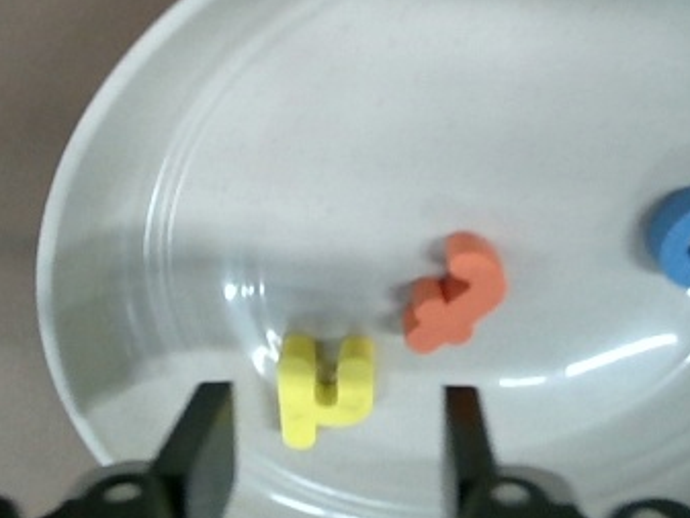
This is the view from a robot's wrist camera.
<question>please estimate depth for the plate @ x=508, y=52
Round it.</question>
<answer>6 inches.</answer>
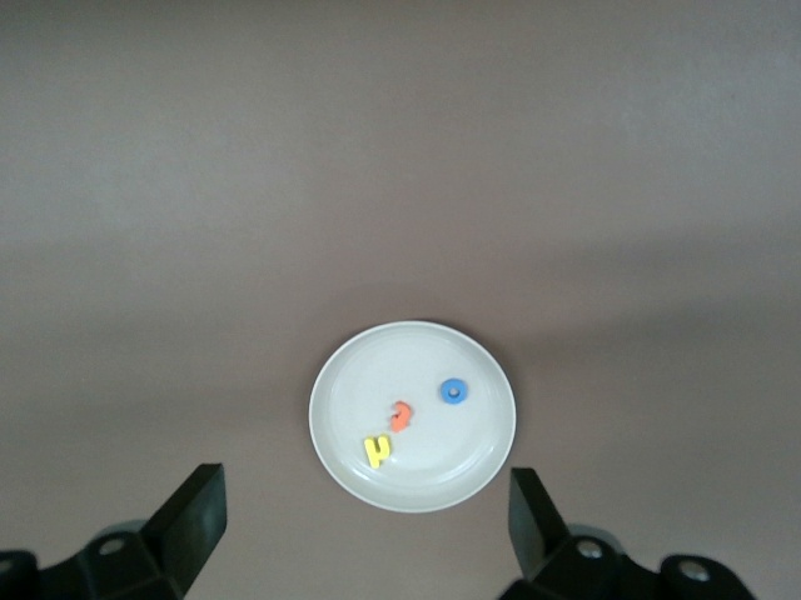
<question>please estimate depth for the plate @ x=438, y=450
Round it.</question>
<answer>19 inches.</answer>
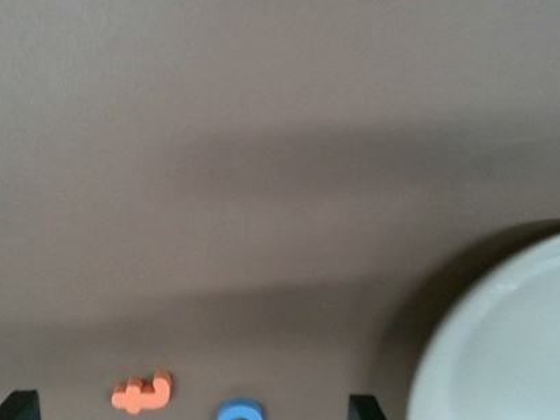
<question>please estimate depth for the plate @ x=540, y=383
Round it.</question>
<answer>11 inches.</answer>
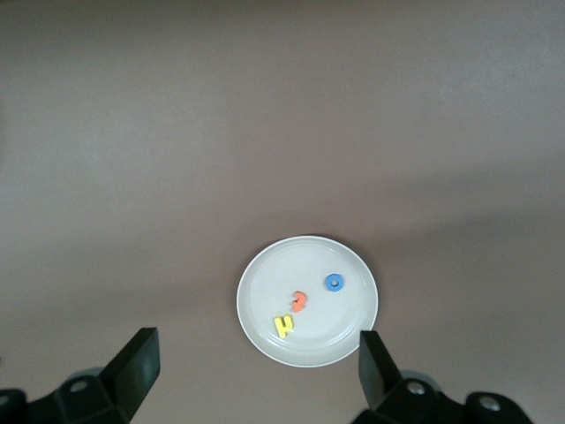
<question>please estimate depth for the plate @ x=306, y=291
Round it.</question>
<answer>20 inches.</answer>
